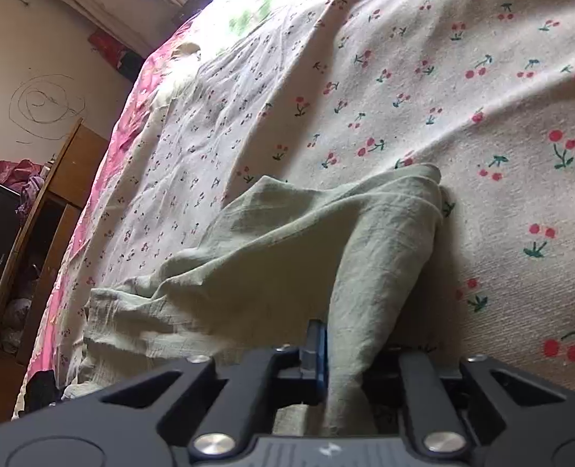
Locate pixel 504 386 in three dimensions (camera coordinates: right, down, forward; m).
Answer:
(0.046, 0.033, 0.071)

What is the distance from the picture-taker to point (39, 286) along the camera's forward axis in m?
1.20

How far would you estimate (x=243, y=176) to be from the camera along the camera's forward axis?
29.3 centimetres

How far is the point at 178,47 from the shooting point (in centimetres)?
94.8

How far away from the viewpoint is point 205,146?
44.8 centimetres

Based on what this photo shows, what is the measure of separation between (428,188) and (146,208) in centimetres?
43.1

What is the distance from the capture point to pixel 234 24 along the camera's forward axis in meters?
0.65

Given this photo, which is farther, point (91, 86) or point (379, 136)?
point (91, 86)

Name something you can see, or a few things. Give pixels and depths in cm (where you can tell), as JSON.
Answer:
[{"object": "green pants", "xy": [312, 246]}, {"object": "sheet", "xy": [544, 94], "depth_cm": 12.9}]

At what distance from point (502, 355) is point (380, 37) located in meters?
0.23

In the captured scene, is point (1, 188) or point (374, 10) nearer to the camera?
point (374, 10)

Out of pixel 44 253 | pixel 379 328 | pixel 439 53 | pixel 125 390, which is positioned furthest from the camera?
pixel 44 253

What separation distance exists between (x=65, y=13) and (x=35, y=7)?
0.24m

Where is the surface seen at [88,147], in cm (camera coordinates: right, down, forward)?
(-85.4, -36.2, 148.5)

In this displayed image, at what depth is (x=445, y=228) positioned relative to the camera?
14.4cm

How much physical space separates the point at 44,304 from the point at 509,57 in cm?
146.7

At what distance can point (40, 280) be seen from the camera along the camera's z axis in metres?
1.21

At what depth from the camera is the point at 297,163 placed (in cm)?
27.2
